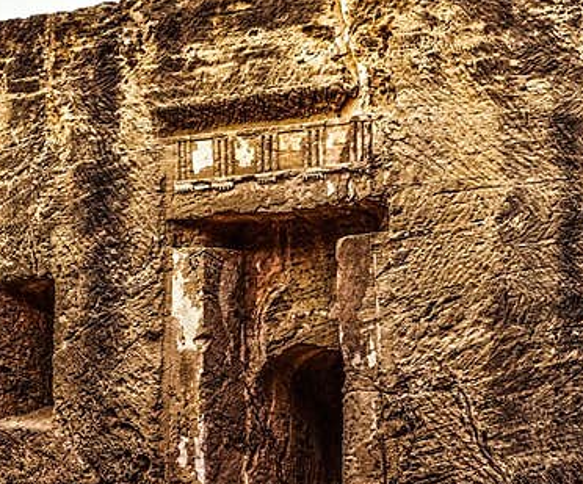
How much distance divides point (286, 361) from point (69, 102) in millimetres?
1857

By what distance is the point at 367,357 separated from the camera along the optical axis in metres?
5.31

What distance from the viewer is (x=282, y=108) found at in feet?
18.9

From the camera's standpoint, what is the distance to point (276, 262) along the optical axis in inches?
237

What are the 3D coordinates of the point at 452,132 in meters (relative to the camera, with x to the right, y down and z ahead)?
(0.72, -0.49, 5.27)

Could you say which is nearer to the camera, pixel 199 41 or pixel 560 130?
pixel 560 130

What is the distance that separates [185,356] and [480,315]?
1562mm

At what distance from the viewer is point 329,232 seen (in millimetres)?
5886

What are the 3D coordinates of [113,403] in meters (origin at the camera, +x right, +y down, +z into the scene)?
(-0.94, 0.85, 5.92)

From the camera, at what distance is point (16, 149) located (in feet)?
21.3

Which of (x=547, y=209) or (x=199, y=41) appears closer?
(x=547, y=209)

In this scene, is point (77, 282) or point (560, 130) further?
point (77, 282)

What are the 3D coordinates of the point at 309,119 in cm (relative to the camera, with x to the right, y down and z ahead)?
(9, -60, 576)

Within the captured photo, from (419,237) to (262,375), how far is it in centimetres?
127

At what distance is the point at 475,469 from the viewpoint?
497 centimetres

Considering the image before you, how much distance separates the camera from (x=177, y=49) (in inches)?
239

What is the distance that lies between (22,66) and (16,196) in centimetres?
75

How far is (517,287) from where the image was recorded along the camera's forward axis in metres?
5.02

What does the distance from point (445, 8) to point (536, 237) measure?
116cm

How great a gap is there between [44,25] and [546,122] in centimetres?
296

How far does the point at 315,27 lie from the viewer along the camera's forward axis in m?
5.78
